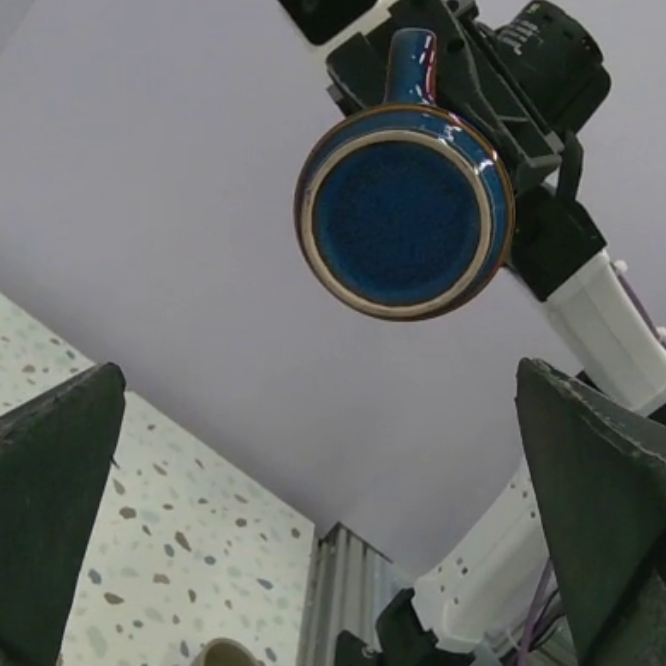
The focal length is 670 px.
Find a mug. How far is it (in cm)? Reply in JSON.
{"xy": [404, 190], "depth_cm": 17.4}
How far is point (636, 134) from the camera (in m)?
0.814
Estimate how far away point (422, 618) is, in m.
0.605
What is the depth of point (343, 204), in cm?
17.7
